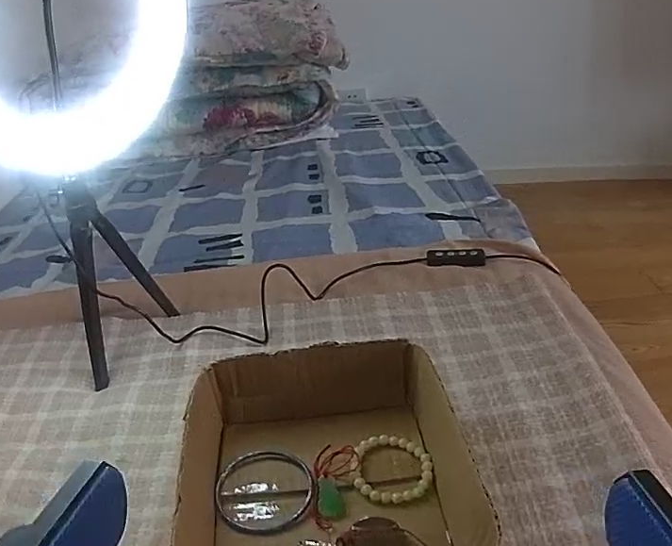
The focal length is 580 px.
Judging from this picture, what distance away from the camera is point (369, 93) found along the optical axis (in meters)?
1.69

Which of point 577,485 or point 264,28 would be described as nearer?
point 577,485

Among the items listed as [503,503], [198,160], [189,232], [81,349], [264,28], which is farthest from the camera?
[198,160]

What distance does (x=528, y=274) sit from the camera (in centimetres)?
61.9

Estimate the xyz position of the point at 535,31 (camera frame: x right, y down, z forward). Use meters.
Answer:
(0.604, -0.746, 1.601)

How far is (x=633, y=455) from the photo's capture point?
370 mm

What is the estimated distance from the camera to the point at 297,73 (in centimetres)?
118.5

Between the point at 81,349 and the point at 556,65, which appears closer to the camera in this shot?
the point at 81,349

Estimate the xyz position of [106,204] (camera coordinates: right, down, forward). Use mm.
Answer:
(-436, -132, 1037)

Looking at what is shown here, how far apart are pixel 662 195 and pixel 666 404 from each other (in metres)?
1.07

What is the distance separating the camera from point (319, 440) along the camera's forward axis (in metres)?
0.43

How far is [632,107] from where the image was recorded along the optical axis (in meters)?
1.71

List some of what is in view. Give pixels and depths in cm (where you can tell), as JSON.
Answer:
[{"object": "shallow cardboard box", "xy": [194, 490], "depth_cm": 35.1}, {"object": "lit ring light", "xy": [56, 47]}, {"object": "cream bead bracelet", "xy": [395, 471]}, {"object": "dark bangle", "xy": [263, 490]}]

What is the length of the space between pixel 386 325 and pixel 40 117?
0.39 meters

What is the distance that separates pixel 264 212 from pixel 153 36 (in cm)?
51.8

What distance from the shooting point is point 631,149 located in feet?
5.85

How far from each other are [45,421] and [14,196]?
925mm

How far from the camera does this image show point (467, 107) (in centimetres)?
171.5
